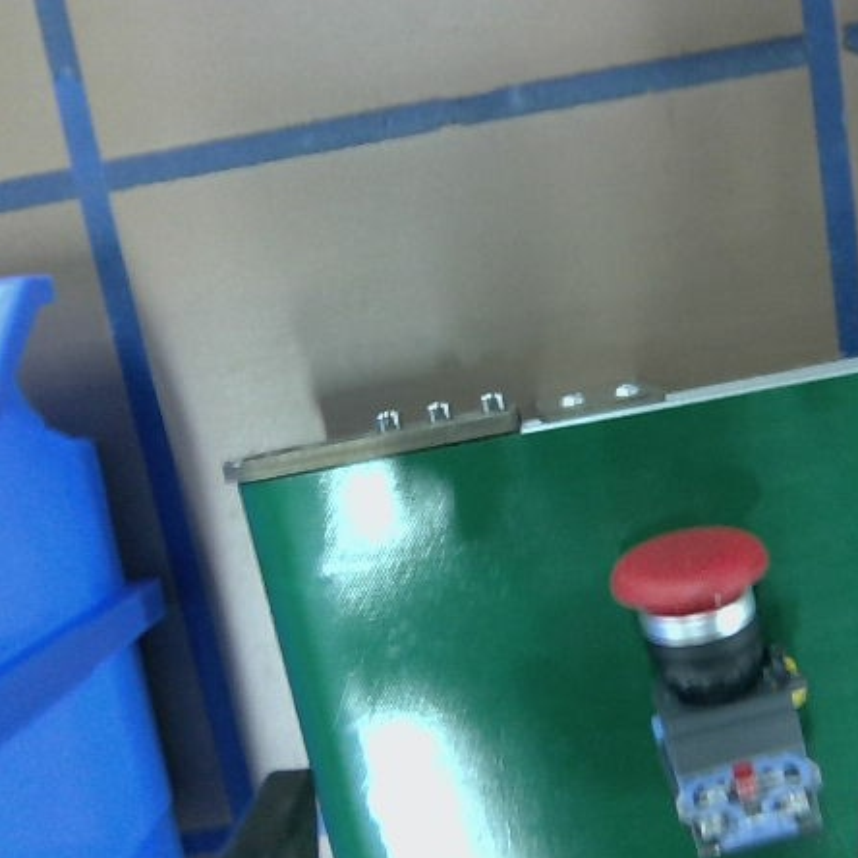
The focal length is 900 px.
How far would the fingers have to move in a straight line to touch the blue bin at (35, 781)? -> 17.0 cm
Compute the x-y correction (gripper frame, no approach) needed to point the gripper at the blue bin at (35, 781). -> 14.7 cm left; 3.7 cm down
